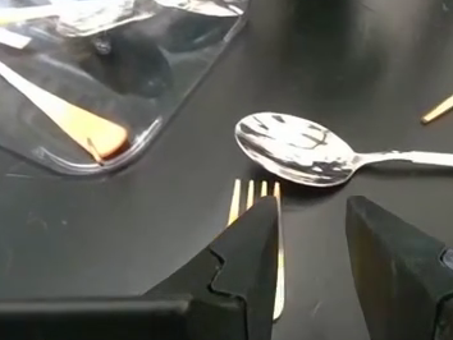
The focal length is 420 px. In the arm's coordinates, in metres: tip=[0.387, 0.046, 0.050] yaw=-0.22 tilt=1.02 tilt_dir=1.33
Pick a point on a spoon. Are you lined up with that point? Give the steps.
Spoon: pixel (294, 147)
Spot straight below the gripper: (298, 282)
Gap right in the picture ≈ -0.001 m
Gap up in the picture ≈ 0.048 m
Picture right, in the arm's axes = (cos(yaw), sin(yaw)) = (cos(-0.22), sin(-0.22)) = (0.976, -0.218)
Picture up, in the arm's axes = (-sin(yaw), cos(yaw)) = (0.218, 0.976)
Move = gap right × picture right + gap up × picture up = -0.001 × (0.976, -0.218) + 0.048 × (0.218, 0.976) = (0.009, 0.047) m
Goal = tip + move = (0.387, 0.046) + (0.009, 0.047) = (0.396, 0.093) m
Distance to move = √(0.009² + 0.047²) = 0.048 m
Lined up (within 0.02 m)? 0.048 ≥ 0.02, so no
